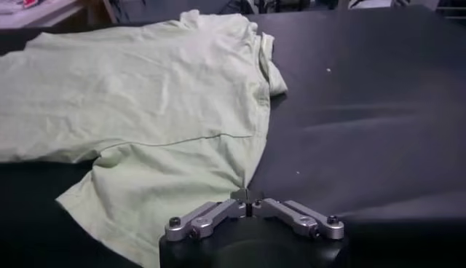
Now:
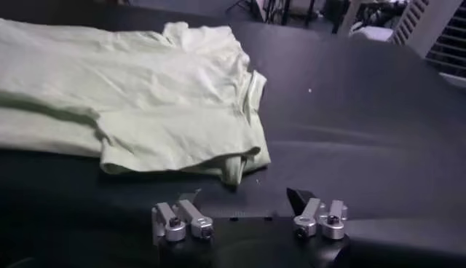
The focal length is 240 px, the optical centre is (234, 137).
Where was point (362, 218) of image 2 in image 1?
[426, 190]
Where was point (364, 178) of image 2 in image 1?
[415, 146]
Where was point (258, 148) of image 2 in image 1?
moved
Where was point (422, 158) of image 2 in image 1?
out of view
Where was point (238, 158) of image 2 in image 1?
moved
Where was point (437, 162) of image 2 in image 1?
out of view
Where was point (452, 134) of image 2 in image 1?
out of view
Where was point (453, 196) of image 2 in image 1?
out of view
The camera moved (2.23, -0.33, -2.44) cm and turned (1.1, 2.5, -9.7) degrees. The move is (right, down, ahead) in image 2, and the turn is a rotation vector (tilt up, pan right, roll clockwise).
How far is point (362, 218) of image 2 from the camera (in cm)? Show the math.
Match in image 1: (426, 190)
Lens distortion: small
Without the rotation = (426, 190) rotated by (-1.1, -2.5, 9.7) degrees = (399, 223)
Parallax in x = 399 - 362 = 37 px
Pixels from centre = 399 - 234 = 165 px
Depth = (focal length × move right - pixels from centre × move ahead) / parallax = (240 × 2.23 - 165 × (-2.44)) / 37 = (535.2 - (-402.6)) / 37 = 937.8 / 37 = 25.3 cm
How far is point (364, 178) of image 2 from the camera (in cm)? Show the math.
Match in image 1: (415, 146)
Lens distortion: small
Without the rotation = (415, 146) rotated by (-1.1, -2.5, 9.7) degrees = (395, 179)
Parallax in x = 395 - 364 = 31 px
Pixels from centre = 395 - 234 = 161 px
Depth = (focal length × move right - pixels from centre × move ahead) / parallax = (240 × 2.23 - 161 × (-2.44)) / 31 = (535.2 - (-392.84)) / 31 = 928.04 / 31 = 29.9 cm
